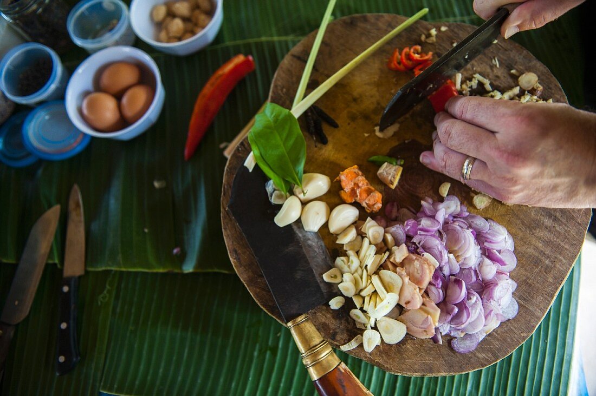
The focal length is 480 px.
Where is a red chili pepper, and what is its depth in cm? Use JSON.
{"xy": [215, 99], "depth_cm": 54.7}
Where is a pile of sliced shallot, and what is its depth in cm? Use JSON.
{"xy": [460, 266], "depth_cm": 44.0}
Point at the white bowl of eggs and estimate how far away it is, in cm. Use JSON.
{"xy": [115, 93], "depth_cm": 54.5}
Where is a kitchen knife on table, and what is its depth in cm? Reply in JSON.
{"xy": [70, 285], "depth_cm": 51.8}
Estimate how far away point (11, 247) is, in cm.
54.1
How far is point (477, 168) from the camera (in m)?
0.422
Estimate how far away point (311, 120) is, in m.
0.486
